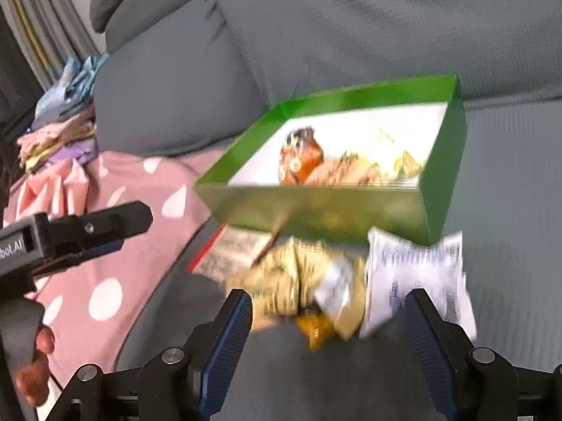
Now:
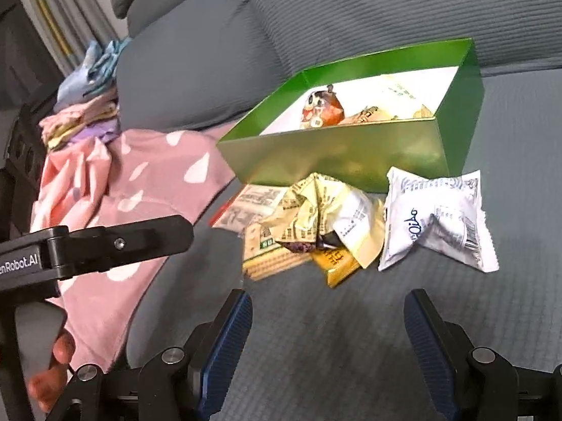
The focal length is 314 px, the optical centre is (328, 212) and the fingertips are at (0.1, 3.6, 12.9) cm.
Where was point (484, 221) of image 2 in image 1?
[464, 286]
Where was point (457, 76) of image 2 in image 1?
[443, 124]
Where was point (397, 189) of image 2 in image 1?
[378, 258]
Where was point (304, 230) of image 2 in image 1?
[285, 301]
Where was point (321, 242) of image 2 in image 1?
[303, 311]
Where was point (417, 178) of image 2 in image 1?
[398, 244]
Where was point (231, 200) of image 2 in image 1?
[209, 242]
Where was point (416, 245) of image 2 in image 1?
[396, 315]
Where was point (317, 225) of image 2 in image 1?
[299, 295]
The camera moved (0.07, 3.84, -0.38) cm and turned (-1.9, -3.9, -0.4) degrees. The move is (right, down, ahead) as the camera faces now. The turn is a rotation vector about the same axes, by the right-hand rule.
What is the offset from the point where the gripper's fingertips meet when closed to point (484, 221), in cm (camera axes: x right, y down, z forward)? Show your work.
In image 1: (464, 286)
Lens distortion: too large to triangulate
Depth ≈ 19.2 cm
Right of the camera ≈ 10.4 cm
Down from the camera ≈ 0.6 cm
From the fingertips = (right, down, depth) − fingertips = (10.4, 0.6, 19.2) − (0.1, 3.6, 12.9) = (10.3, -3.0, 6.3) cm
Is that point where the fingertips would close? no
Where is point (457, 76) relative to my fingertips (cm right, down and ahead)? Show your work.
In image 1: (443, 124)
Lens distortion: too large to triangulate
Depth ≈ 23.2 cm
Right of the camera ≈ 10.9 cm
Down from the camera ≈ -11.5 cm
From the fingertips = (right, down, depth) − fingertips = (10.9, -11.5, 23.2) − (0.1, 3.6, 12.9) = (10.8, -15.1, 10.3) cm
Is that point where the fingertips would close? no
